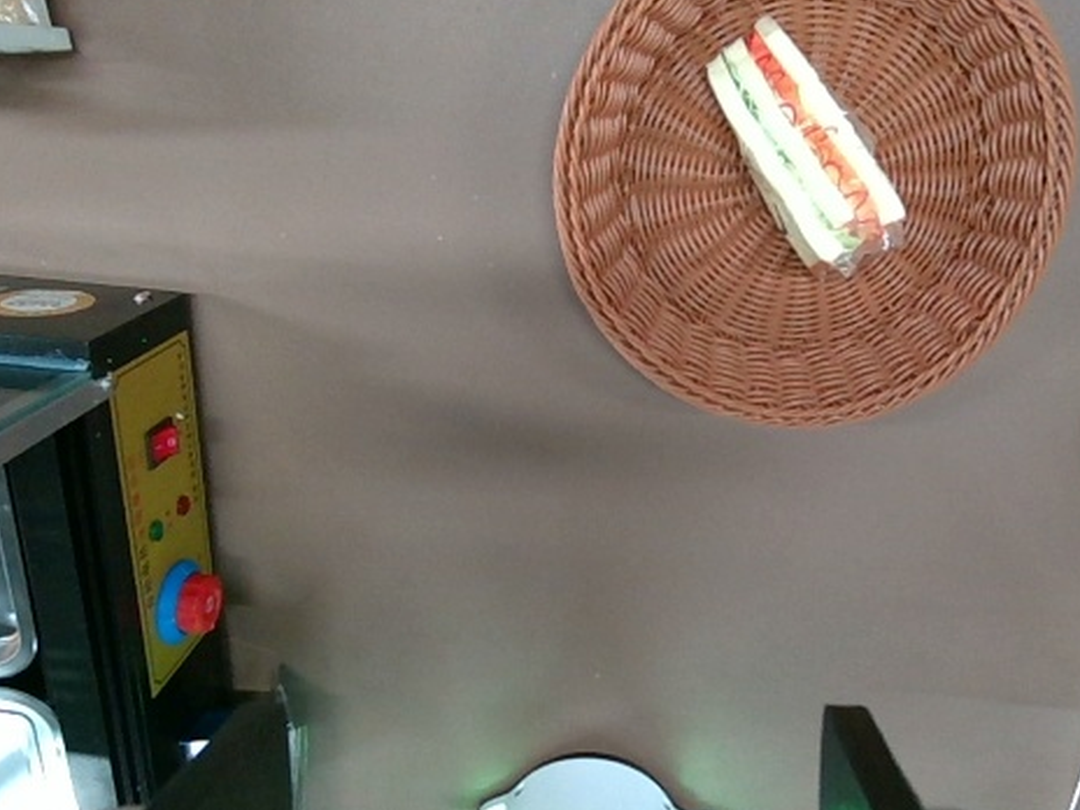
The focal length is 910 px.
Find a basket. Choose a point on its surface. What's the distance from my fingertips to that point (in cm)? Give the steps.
Where the fingertips would meet: at (563, 718), depth ≈ 16.3 cm
Basket: at (915, 26), depth ≈ 51.7 cm
Forward = object depth - fingertip depth = 51.7 - 16.3 = 35.4 cm
Right of the fingertips ≈ 17.7 cm
Down from the fingertips ≈ -28.4 cm
Total distance = √(forward² + right² + down²) = √(35.4² + 17.7² + (-28.4)²) = 48.7 cm
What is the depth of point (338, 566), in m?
0.69
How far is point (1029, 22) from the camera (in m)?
0.47
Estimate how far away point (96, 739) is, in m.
0.59
